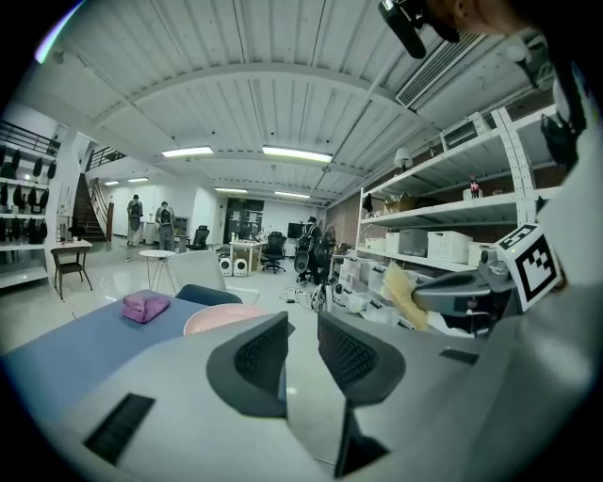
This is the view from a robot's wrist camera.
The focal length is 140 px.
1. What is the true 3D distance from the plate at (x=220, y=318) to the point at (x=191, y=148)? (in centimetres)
Close to 294.3 cm.
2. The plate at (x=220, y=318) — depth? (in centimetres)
36.8 cm or so.
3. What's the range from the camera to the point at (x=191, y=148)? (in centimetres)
Somewhere near 187.6 cm.
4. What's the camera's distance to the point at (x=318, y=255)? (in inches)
Its depth is about 98.2 in.
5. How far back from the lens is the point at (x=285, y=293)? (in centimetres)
It's roughly 246.0 cm from the lens.
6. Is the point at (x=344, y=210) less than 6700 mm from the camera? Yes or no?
yes
